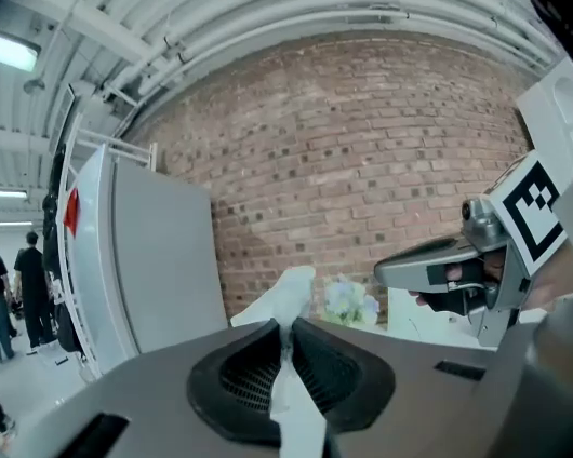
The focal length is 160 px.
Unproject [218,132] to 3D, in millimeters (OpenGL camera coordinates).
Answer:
(-397, 587, -862)

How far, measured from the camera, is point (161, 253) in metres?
0.480

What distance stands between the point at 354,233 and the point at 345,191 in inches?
7.33

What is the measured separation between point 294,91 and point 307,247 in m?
0.853

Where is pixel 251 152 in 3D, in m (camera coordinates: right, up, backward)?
(-0.179, 0.400, -0.803)

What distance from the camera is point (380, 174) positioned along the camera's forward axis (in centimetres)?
65.4

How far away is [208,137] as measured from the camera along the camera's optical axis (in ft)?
2.886

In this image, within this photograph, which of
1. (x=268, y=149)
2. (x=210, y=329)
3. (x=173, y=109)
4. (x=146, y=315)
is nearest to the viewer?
(x=146, y=315)

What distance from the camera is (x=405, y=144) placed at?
62.7cm

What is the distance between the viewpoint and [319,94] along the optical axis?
731 mm

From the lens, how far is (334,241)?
68.9cm

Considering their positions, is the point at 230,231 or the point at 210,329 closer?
the point at 210,329

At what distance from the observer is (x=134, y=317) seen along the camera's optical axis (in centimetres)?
32.1

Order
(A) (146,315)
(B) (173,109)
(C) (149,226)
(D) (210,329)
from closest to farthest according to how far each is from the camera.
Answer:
(A) (146,315) → (C) (149,226) → (D) (210,329) → (B) (173,109)

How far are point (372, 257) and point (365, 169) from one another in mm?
387

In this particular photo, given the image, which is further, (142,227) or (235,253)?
(235,253)

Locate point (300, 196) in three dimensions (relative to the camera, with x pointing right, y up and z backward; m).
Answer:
(0.061, 0.150, -0.735)

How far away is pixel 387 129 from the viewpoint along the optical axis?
64.8 centimetres

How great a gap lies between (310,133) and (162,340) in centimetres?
104.1

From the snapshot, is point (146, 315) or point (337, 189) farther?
point (337, 189)

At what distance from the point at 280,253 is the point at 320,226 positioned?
21.9 cm

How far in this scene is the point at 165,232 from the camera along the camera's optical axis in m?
0.515

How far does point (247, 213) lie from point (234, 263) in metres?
0.263
